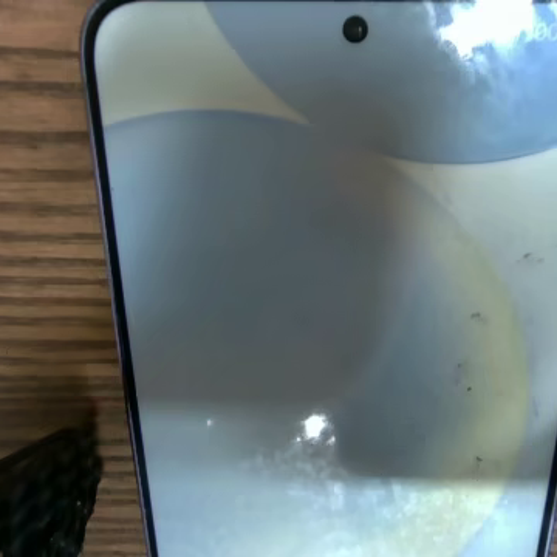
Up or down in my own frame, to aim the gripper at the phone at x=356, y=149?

up

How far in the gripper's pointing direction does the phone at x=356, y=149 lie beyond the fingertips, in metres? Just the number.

0.006

